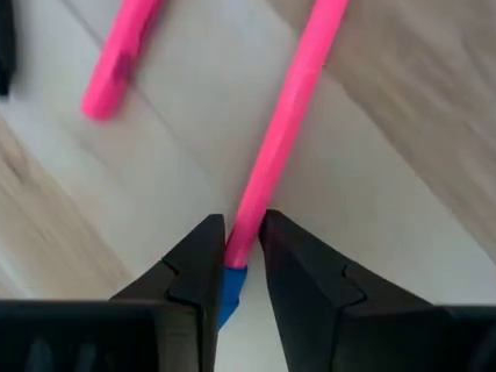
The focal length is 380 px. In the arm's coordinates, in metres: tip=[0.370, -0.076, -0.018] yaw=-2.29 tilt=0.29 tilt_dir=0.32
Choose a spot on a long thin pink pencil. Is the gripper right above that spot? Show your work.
Long thin pink pencil: at (296, 91)
Where the gripper would land: (247, 232)
Offset right in the picture ~ 0.013 m
Offset up in the picture ~ 0.041 m
Picture right, in the arm's axes = (cos(yaw), sin(yaw)) = (cos(-2.29), sin(-2.29)) = (-0.659, -0.752)
Picture up, in the arm's axes = (-sin(yaw), cos(yaw)) = (0.752, -0.659)
Move = offset right * picture right + offset up * picture up = 0.013 * (-0.659, -0.752) + 0.041 * (0.752, -0.659) = (0.022, -0.037) m
New position = tip + move = (0.370, -0.076) + (0.022, -0.037) = (0.392, -0.113) m
Distance to move = sqrt(0.022**2 + (-0.037)**2) = 0.043 m
Lined up (within 0.02 m)? 0.043 >= 0.02, so no
